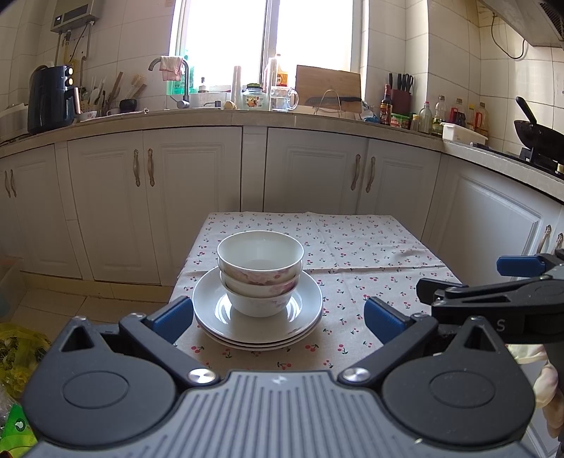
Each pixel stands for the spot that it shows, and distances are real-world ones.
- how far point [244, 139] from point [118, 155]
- It comes to 48.4cm.
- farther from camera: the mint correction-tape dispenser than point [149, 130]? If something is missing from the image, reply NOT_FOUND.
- NOT_FOUND
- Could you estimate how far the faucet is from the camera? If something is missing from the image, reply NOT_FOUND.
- Roughly 104.0cm from the viewpoint.
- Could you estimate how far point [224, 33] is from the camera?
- About 111.4cm from the camera.
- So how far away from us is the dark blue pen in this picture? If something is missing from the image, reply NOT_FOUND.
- NOT_FOUND
